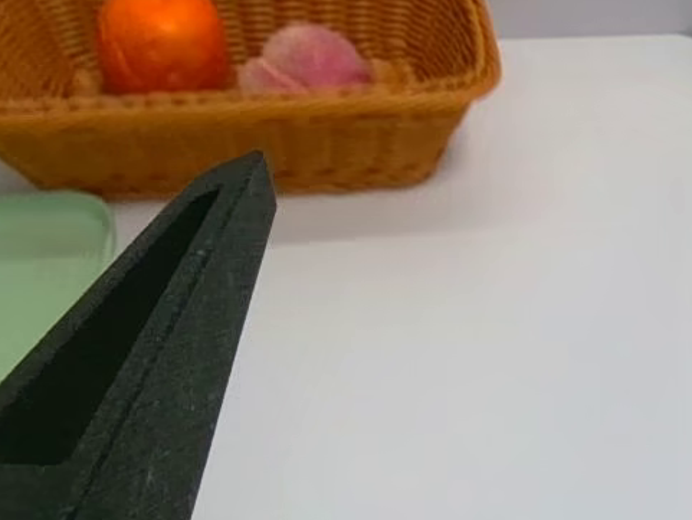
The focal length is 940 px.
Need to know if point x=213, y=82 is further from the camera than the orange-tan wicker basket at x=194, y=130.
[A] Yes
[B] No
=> [A]
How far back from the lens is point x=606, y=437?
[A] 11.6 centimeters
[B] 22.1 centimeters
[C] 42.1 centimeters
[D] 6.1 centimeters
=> [C]
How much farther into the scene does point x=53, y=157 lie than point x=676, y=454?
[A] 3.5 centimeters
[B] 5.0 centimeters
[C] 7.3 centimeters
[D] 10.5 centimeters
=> [D]
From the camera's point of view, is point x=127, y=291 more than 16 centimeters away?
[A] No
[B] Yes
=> [A]
